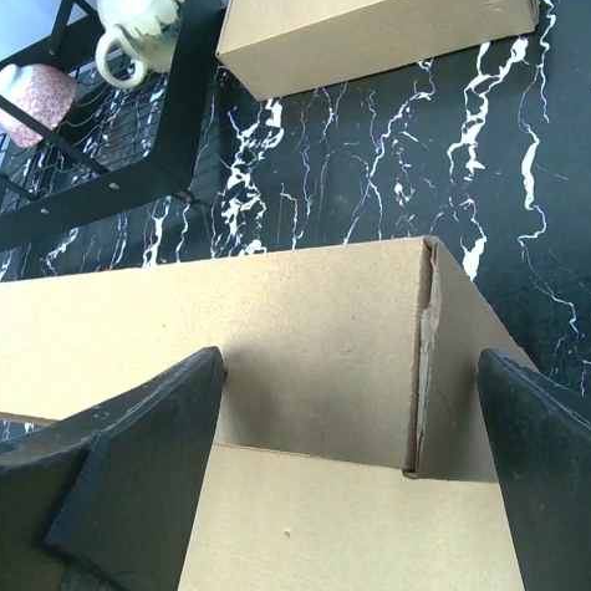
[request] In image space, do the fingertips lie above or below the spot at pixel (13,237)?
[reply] Below.
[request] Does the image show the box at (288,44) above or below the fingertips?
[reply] Above.
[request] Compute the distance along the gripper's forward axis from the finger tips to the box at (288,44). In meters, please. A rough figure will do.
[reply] 0.33 meters.
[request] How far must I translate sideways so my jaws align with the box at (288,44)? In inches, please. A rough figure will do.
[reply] 2 inches to the left.
